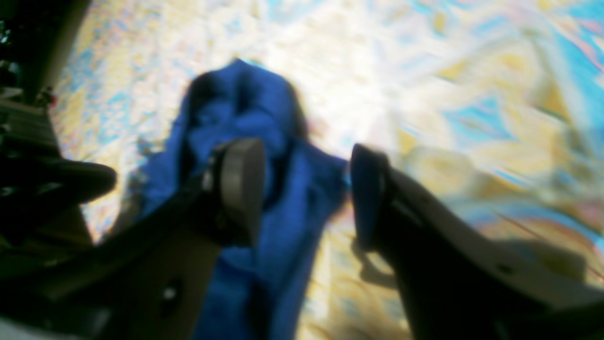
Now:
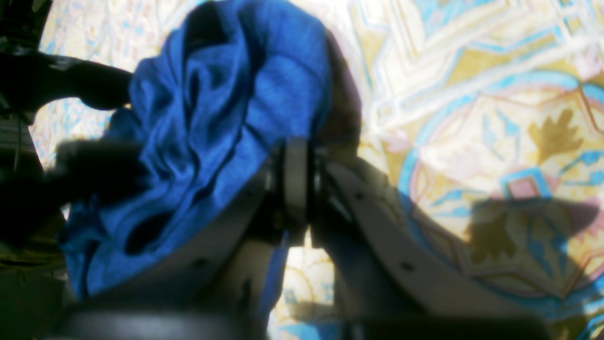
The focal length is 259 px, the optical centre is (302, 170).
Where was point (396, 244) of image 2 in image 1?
on the gripper
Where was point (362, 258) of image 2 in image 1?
on the gripper
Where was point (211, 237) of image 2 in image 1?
on the gripper
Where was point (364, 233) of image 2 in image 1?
on the gripper
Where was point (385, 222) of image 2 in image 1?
on the gripper
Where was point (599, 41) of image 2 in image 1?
out of view
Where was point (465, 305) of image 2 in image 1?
on the gripper
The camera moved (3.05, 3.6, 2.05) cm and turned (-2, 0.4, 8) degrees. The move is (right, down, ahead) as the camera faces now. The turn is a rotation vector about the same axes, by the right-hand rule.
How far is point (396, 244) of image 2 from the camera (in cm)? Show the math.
In image 1: it moves with the camera, so can't triangulate
Depth by eye ~ 6.5 cm
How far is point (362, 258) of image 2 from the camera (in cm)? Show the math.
In image 1: it moves with the camera, so can't triangulate
Depth by eye ~ 7.2 cm
